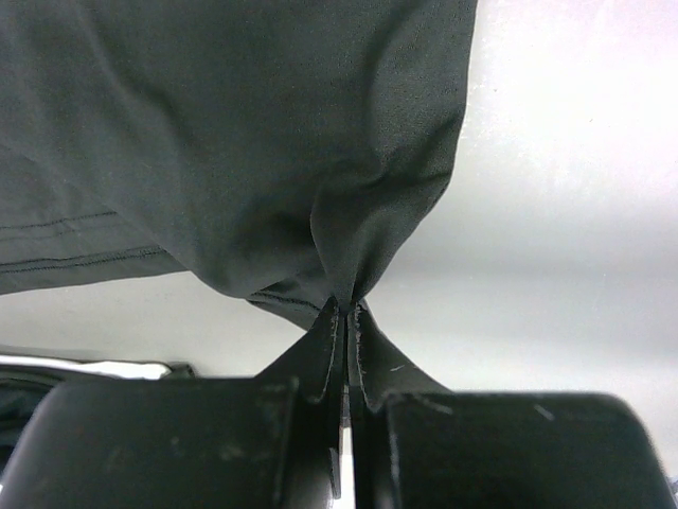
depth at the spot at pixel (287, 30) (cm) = 13
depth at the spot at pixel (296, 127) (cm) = 15
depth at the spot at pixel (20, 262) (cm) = 22
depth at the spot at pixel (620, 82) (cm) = 13
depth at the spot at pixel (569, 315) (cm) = 22
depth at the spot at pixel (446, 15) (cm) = 12
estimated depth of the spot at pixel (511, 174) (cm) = 16
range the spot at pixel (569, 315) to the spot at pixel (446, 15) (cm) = 17
